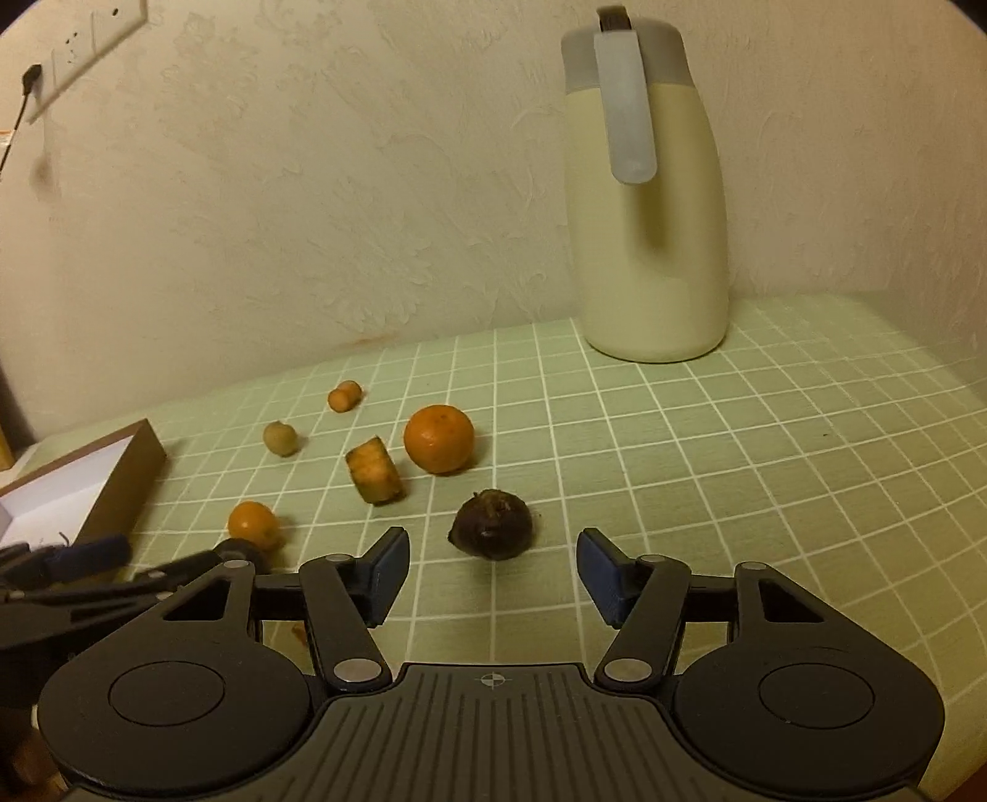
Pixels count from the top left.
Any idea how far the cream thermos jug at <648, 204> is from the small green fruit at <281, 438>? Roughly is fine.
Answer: I get 0.31 m.
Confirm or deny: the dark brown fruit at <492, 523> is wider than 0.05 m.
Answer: No.
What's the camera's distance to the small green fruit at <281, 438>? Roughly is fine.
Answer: I'd estimate 0.32 m.
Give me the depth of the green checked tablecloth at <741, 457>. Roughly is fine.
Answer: The green checked tablecloth sits about 0.24 m away.
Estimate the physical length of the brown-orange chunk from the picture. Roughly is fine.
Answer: My estimate is 0.04 m.
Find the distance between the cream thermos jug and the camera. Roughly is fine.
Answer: That's 0.27 m.
